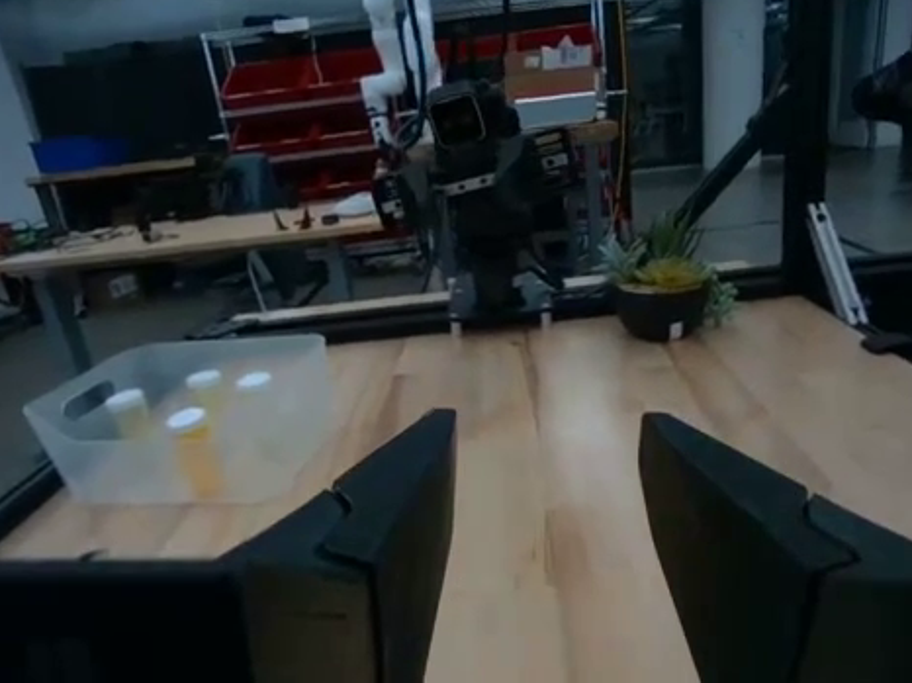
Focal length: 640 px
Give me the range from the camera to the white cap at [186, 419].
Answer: Maybe 45.0 cm.
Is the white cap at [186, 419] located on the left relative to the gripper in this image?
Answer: Yes.
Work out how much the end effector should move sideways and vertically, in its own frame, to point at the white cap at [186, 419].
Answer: Move 23.6 cm to the left and 15.4 cm down.
